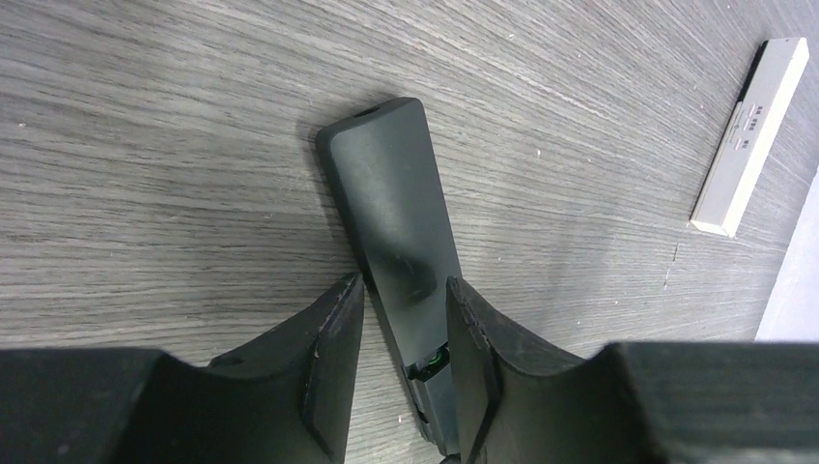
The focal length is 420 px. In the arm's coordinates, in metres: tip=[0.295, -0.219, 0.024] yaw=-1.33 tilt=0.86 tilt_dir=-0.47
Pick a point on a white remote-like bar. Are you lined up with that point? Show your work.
White remote-like bar: at (780, 60)
Going straight down, the gripper lands at: (400, 284)
Gap right in the image ≈ 0.341 m
Gap up in the image ≈ 0.103 m
Image right, in the arm's axes = (cos(yaw), sin(yaw)) = (cos(-1.33), sin(-1.33)) = (0.238, -0.971)
Image up, in the arm's axes = (-sin(yaw), cos(yaw)) = (0.971, 0.238)
Move = gap right * image right + gap up * image up = 0.341 * (0.238, -0.971) + 0.103 * (0.971, 0.238) = (0.181, -0.307) m
New position = tip + move = (0.295, -0.219) + (0.181, -0.307) = (0.476, -0.526) m
Length of the move = sqrt(0.181^2 + (-0.307)^2) = 0.356 m
Lined up (within 0.02 m)? 0.356 >= 0.02, so no
